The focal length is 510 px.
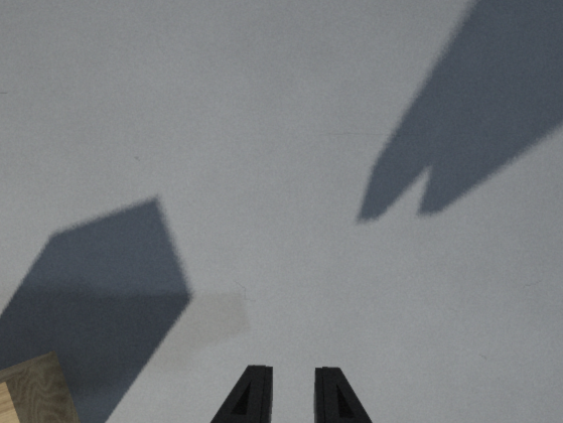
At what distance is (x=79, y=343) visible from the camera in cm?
17.8

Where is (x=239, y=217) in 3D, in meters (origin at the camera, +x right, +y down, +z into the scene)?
(-0.015, 0.002, 0.182)

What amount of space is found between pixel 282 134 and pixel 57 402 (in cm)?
11.6

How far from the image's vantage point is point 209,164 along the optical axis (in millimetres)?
182

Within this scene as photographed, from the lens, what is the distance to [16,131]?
0.585ft

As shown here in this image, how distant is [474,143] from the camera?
187 mm

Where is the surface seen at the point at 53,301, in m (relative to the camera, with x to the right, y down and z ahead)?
(-0.078, 0.031, 0.178)

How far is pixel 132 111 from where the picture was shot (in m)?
0.181

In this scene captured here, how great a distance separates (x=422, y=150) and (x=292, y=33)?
0.064m

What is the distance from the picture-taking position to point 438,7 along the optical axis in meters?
0.188

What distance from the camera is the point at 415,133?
0.186m

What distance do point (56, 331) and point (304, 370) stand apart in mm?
87

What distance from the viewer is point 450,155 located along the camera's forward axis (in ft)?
0.612

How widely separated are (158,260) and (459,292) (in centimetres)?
11.0
